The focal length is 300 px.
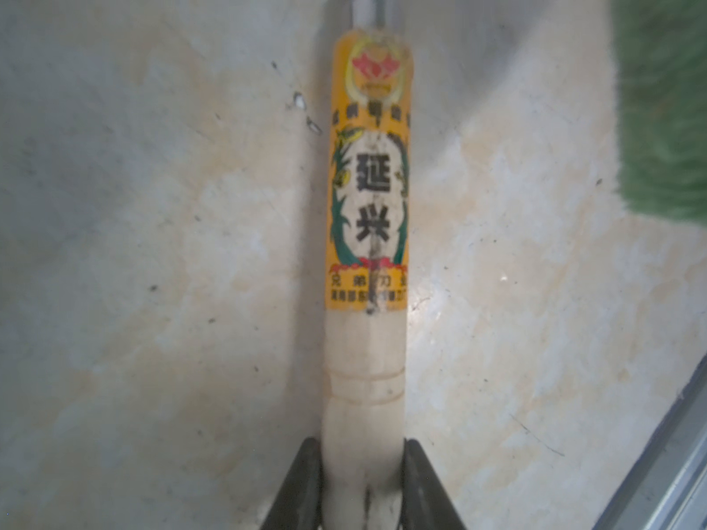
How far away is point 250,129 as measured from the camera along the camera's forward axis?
80 millimetres

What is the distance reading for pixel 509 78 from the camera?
10.2 cm

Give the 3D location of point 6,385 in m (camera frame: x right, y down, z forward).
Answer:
(-0.082, 0.027, 0.068)

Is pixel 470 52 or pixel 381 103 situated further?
pixel 470 52

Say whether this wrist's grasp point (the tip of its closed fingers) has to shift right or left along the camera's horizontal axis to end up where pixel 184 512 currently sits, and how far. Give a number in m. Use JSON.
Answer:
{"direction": "left", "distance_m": 0.048}

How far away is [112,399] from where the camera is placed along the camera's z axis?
75 millimetres

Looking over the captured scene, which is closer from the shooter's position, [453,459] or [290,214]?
[290,214]

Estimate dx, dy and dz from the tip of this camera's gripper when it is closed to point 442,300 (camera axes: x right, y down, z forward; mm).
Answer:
(31, -43, 8)

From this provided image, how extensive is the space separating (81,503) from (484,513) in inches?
5.23

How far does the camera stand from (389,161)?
75 millimetres

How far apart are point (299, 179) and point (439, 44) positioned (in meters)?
0.059

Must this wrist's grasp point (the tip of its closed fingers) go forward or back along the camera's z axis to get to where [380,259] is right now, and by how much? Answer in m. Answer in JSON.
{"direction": "back", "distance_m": 0.019}

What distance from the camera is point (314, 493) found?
0.070 m

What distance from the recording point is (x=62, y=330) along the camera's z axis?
71 millimetres

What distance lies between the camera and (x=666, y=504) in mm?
145

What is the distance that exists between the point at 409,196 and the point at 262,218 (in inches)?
1.79

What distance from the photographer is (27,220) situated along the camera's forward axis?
0.223 ft

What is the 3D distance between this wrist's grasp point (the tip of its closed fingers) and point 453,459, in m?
0.042

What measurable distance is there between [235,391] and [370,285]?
49 millimetres

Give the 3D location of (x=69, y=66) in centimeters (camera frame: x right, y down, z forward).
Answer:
(-6.4, -4.2, 6.9)

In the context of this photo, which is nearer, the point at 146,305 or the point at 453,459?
the point at 146,305

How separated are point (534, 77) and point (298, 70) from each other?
0.081 meters

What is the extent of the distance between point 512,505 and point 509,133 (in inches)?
5.32

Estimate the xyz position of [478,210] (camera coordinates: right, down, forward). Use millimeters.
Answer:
(43, -17, 103)

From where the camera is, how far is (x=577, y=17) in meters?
0.108
